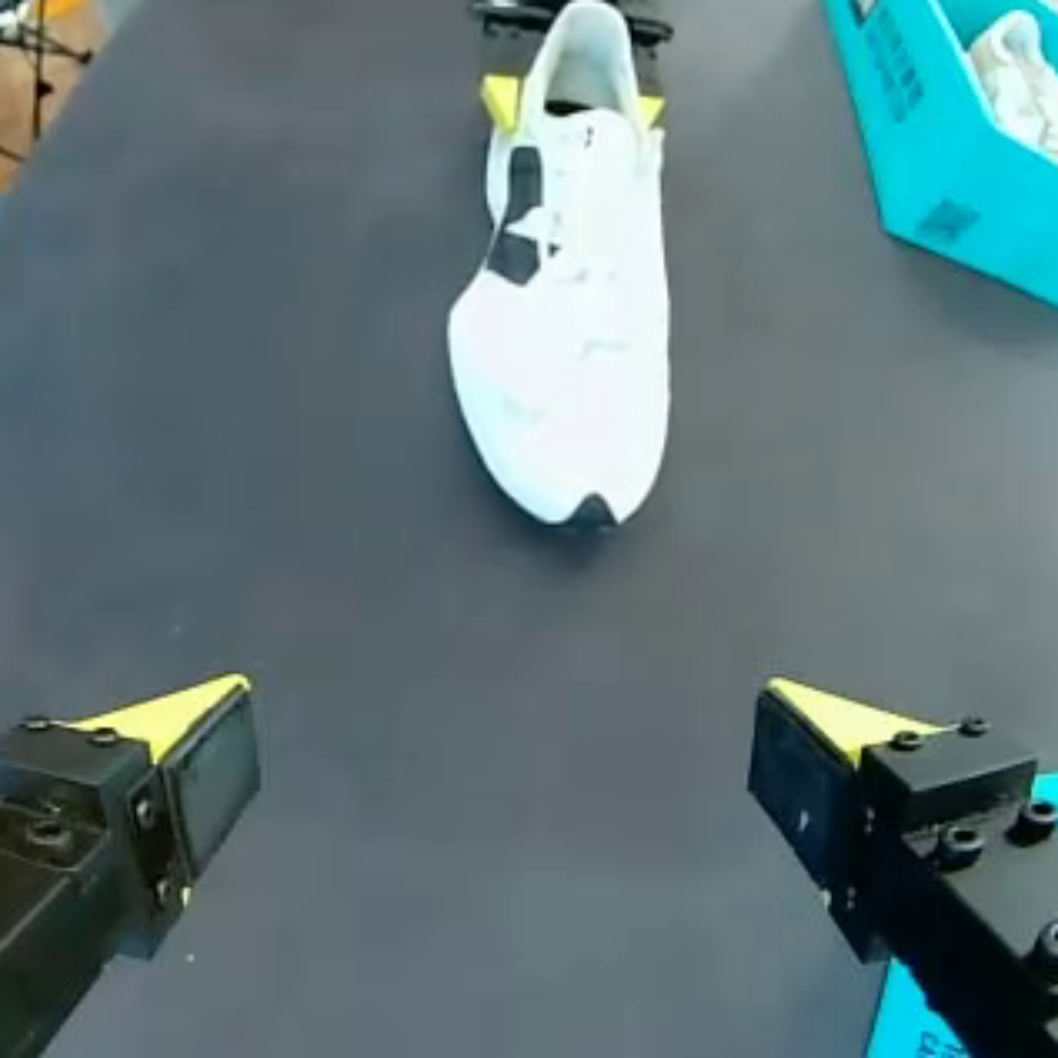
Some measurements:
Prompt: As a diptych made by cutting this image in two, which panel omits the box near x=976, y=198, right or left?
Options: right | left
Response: left

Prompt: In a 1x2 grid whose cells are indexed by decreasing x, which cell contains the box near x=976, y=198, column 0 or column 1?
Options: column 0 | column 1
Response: column 0

